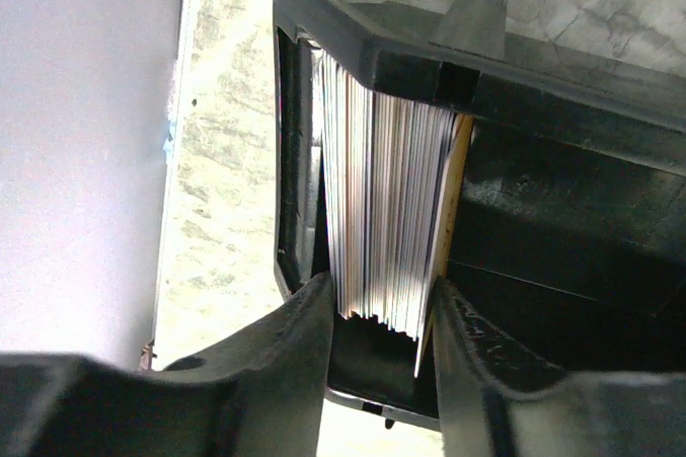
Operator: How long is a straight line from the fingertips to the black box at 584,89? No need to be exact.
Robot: roughly 9 cm
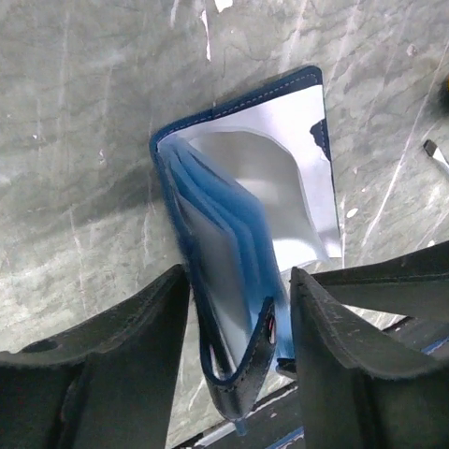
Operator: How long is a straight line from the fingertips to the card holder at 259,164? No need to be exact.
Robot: roughly 6 cm
